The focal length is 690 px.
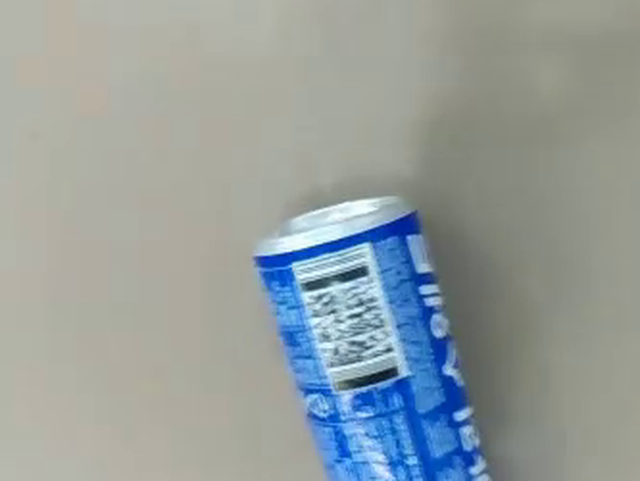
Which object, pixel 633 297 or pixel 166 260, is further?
pixel 166 260

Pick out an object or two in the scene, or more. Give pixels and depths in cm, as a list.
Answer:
- can [379, 389]: 19.8 cm

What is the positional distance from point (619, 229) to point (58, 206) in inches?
8.62

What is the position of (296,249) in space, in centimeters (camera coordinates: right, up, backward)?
(-0.7, -0.2, -19.7)

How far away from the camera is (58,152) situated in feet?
0.899

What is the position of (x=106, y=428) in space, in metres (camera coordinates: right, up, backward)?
(-0.096, -0.080, -0.289)

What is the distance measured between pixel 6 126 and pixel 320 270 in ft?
0.558

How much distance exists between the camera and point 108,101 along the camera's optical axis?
0.265m

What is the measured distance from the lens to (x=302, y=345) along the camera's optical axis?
204 mm

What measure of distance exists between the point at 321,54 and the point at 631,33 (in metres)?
0.107

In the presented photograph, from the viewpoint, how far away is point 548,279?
23.2 centimetres

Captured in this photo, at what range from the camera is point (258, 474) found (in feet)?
0.896

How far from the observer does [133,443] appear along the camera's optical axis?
28.7cm

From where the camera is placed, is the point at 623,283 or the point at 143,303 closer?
the point at 623,283

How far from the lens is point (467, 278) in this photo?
239 millimetres

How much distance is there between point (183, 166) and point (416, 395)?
12.5 centimetres

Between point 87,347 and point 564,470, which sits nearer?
point 564,470

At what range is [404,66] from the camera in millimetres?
234
